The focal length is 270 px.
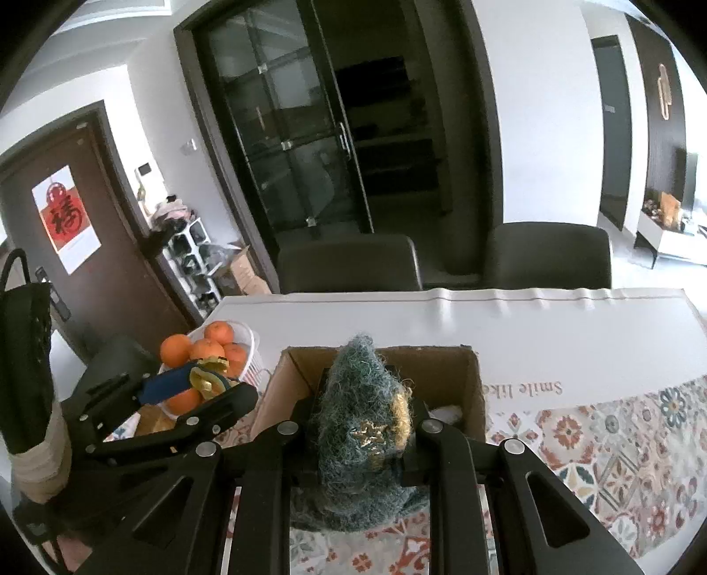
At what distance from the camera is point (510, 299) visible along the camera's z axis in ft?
1.707

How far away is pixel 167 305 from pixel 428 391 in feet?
7.095

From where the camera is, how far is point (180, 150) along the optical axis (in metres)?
1.302

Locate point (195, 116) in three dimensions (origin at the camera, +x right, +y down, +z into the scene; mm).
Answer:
(-977, -1129, 1131)

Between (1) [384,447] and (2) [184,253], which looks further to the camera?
(2) [184,253]

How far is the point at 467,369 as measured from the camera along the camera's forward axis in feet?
0.973

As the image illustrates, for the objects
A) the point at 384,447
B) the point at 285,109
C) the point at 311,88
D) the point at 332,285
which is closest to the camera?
the point at 384,447

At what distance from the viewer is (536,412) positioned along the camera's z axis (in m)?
0.327

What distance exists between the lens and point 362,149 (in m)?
2.502

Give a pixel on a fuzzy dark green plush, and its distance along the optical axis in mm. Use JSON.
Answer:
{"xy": [358, 442], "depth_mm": 72}

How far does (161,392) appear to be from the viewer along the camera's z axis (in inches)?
5.63

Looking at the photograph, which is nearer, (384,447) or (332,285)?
(384,447)

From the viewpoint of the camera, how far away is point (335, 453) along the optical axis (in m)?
0.071

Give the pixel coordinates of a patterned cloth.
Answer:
(619,442)

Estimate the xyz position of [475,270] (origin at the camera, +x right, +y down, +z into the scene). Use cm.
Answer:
(78.2, -22.9, 168.8)

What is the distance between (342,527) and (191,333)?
615 mm

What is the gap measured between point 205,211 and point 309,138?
900 millimetres

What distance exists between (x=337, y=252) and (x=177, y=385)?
0.533 m

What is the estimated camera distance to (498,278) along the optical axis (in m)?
0.573

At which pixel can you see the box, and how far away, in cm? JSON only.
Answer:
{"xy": [442, 367], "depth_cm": 30.4}
